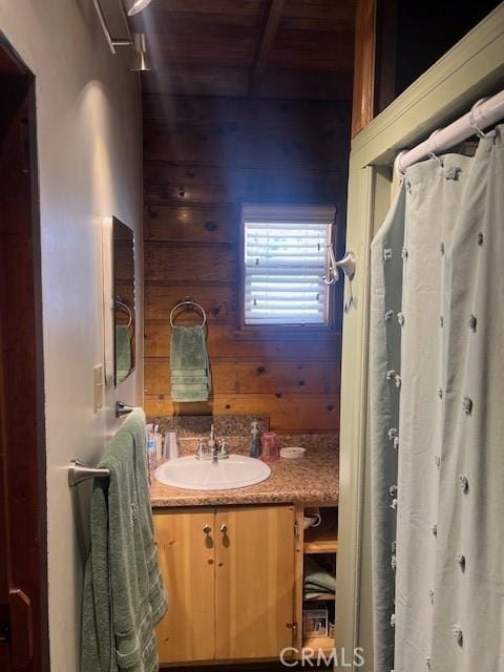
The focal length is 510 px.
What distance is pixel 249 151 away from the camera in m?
2.46

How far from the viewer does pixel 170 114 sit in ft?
7.88

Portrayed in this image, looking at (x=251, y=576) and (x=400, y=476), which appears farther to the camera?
(x=251, y=576)

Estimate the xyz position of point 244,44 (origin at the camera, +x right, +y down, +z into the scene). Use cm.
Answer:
(-3, -121, 210)

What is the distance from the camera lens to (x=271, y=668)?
2213 millimetres

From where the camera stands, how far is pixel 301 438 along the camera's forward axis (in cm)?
256

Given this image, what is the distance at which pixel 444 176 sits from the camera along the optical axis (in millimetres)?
916

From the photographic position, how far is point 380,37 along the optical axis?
4.28 ft

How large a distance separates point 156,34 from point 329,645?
104 inches

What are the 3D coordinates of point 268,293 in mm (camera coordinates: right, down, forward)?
(82, -213, 2533)

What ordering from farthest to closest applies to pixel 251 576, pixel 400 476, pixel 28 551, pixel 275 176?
pixel 275 176 → pixel 251 576 → pixel 400 476 → pixel 28 551

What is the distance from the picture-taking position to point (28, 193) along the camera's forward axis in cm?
84

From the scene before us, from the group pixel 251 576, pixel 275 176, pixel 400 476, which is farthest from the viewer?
pixel 275 176

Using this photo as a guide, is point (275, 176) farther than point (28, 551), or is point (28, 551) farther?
point (275, 176)

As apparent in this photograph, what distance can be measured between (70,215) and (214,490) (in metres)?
1.32

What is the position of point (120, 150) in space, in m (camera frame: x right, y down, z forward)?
(-0.46, -0.65, 1.76)

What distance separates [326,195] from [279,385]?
3.19ft

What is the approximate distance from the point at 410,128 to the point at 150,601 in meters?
1.44

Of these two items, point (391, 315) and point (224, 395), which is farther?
point (224, 395)

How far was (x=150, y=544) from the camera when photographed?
155cm

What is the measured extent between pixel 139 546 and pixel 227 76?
6.58ft

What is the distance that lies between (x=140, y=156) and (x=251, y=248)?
0.67m

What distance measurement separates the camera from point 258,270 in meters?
2.52
